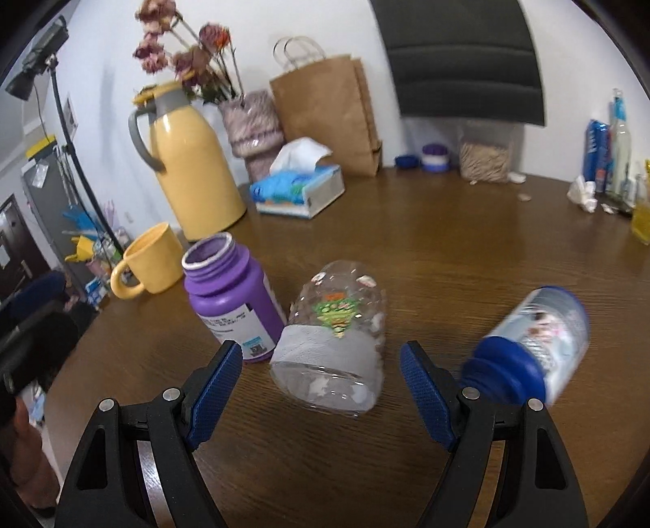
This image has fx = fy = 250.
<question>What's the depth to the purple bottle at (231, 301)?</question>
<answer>6.3 inches</answer>
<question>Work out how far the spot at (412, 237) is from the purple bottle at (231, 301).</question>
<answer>8.5 inches</answer>
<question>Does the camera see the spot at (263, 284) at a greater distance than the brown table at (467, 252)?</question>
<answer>No</answer>
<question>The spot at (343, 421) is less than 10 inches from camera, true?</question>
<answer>Yes</answer>
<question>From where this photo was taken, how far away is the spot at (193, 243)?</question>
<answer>17.1 inches</answer>
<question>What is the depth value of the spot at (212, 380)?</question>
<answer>3.2 inches</answer>
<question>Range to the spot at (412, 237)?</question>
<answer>11.1 inches</answer>
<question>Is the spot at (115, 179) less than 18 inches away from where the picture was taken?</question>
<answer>No</answer>
